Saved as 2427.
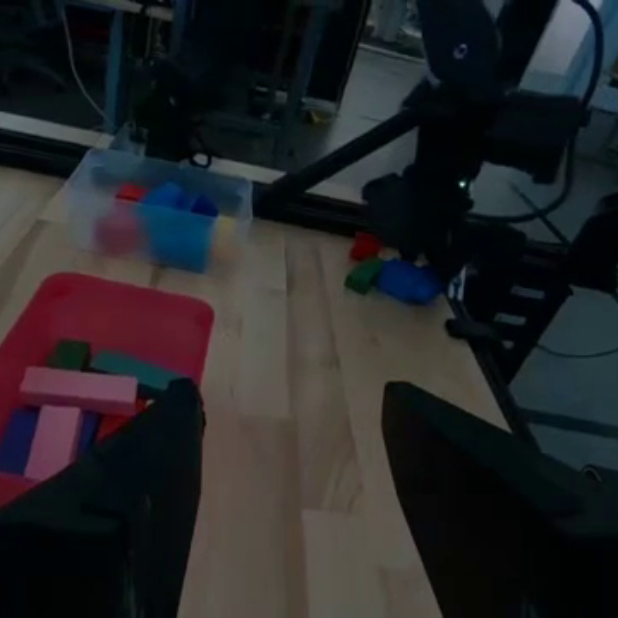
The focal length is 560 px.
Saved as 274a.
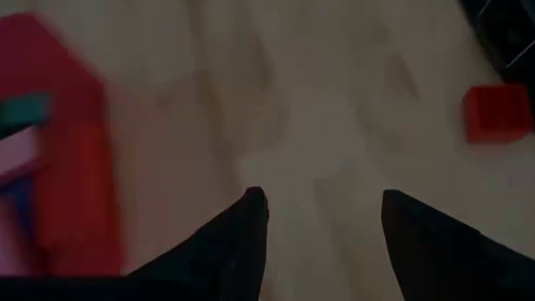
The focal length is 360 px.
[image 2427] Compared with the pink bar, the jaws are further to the right in the image.
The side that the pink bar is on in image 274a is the left.
